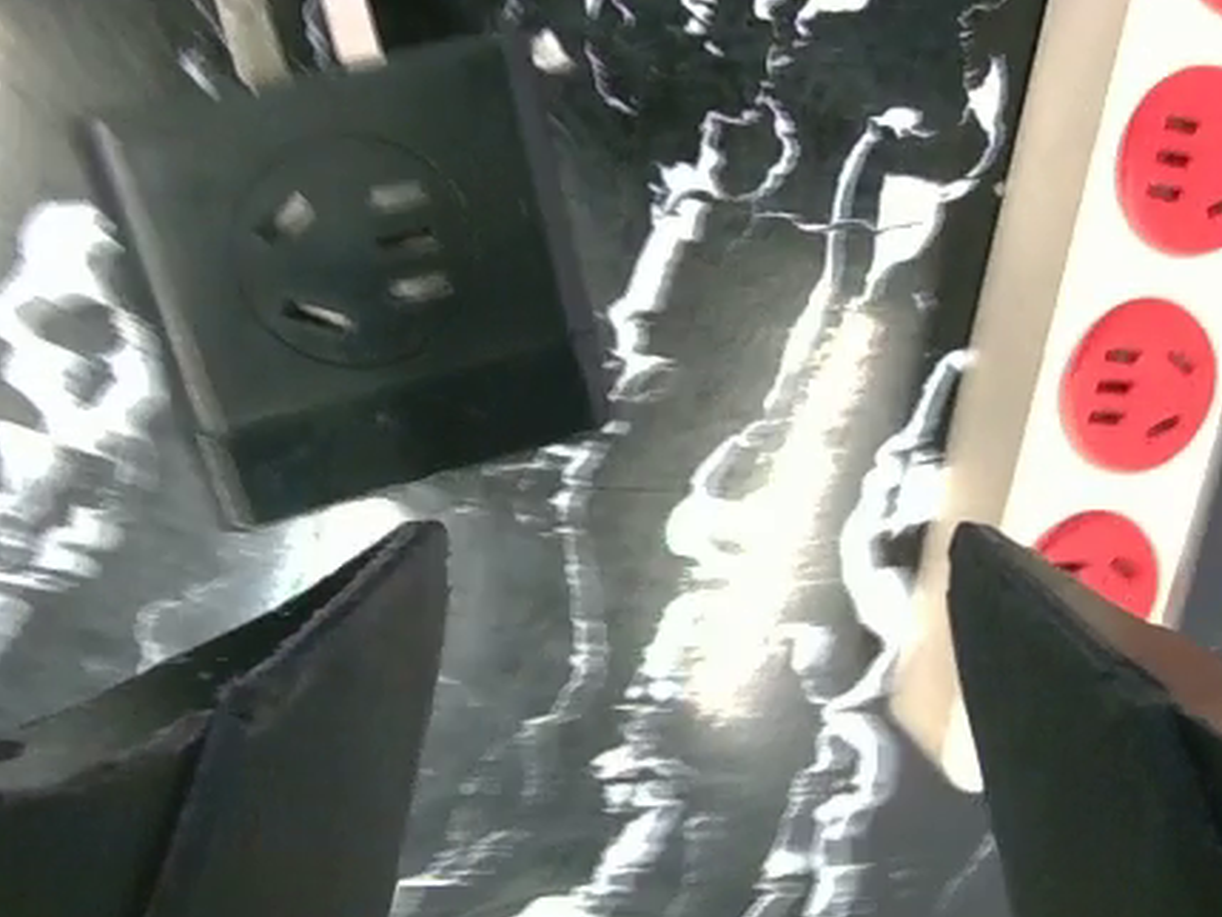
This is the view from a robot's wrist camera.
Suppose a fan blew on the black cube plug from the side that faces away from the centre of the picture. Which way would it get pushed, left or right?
right
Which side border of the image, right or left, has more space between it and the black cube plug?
right
